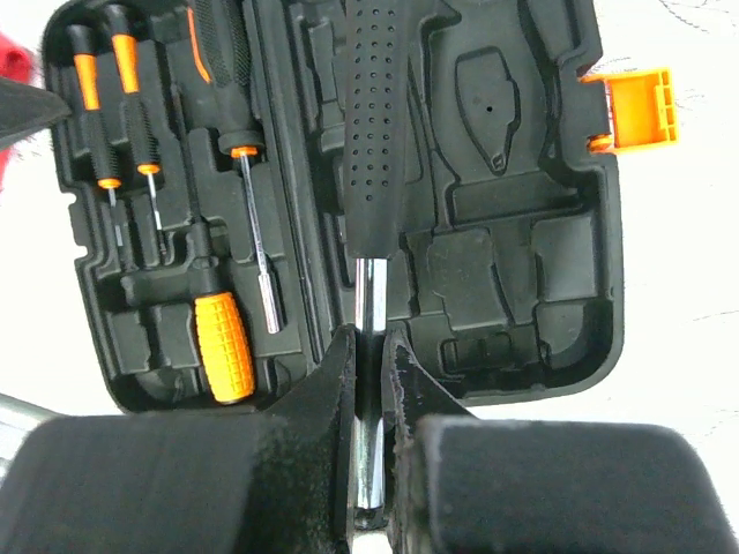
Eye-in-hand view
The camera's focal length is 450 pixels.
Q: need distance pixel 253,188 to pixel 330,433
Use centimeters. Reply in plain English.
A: Straight line: 19.2 centimetres.
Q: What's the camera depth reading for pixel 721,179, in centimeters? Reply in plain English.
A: Somewhere near 21.1 centimetres.
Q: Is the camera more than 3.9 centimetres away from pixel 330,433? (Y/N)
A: Y
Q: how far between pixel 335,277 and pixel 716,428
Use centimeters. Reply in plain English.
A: About 20.4 centimetres apart.
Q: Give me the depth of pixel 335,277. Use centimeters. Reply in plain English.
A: It's 23.4 centimetres away.
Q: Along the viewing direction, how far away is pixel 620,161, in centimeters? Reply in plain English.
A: I'd say 22.0 centimetres.
